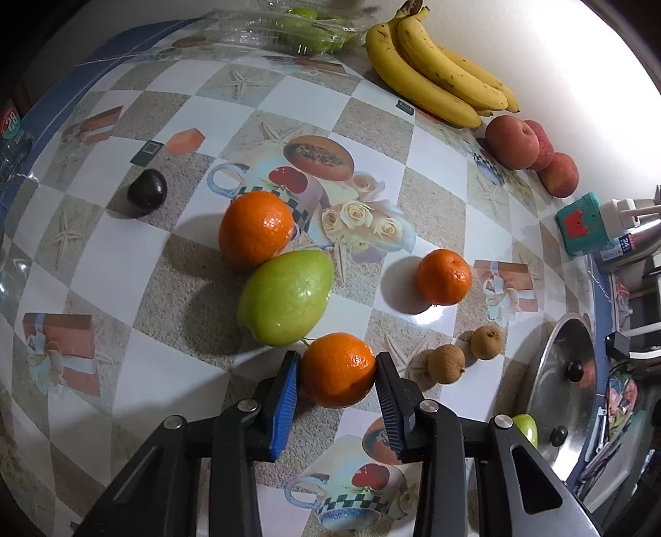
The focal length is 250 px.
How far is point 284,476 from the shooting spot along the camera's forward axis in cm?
11.6

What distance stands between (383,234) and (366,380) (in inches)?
3.85

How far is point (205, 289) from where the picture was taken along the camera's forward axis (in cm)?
12.9

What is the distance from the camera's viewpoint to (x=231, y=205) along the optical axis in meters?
0.11

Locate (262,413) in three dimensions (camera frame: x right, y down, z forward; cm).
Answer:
(-2.4, 4.0, 7.4)

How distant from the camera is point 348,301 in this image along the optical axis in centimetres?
15.0

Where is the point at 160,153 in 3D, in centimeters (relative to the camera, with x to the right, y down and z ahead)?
(-12.8, -10.1, 13.3)

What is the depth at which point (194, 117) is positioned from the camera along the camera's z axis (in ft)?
0.47

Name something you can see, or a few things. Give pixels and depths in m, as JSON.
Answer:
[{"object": "green mango", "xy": [285, 303], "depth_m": 0.105}, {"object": "orange", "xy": [338, 369], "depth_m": 0.104}, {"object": "dark plum", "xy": [148, 191], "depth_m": 0.111}]

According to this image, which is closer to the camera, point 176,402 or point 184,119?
point 176,402

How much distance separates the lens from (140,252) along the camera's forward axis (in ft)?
0.40

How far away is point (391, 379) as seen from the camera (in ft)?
0.31

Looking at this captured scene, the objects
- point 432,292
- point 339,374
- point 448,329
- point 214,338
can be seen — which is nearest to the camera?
point 339,374

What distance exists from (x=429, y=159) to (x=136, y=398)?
0.932 ft

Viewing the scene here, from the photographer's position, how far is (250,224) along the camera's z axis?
4.21 inches

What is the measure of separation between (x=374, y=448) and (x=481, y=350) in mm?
97

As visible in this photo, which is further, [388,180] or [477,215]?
[477,215]

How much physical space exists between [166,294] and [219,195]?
0.227 feet
